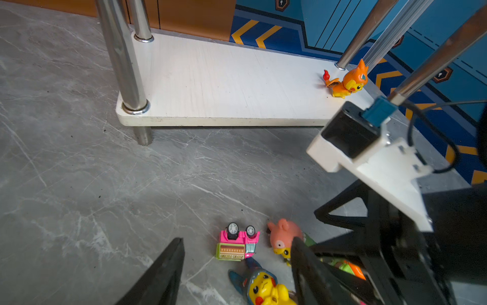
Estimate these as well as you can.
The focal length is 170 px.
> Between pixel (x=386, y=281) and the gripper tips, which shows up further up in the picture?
The gripper tips.
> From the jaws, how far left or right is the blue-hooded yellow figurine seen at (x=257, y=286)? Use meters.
0.022 m right.
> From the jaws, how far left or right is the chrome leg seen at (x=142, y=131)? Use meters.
0.127 m left.
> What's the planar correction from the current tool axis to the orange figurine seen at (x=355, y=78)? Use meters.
0.218 m right, 0.056 m up.
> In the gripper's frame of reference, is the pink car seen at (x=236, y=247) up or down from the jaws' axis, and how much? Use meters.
0.090 m down.
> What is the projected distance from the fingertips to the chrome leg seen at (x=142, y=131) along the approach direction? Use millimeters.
160 mm.
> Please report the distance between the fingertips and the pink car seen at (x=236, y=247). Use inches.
4.3 in.
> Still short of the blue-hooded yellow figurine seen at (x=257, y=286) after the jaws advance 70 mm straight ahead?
No.
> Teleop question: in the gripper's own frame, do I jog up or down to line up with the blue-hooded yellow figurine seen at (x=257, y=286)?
Down.
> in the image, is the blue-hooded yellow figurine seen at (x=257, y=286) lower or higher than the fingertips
Lower.
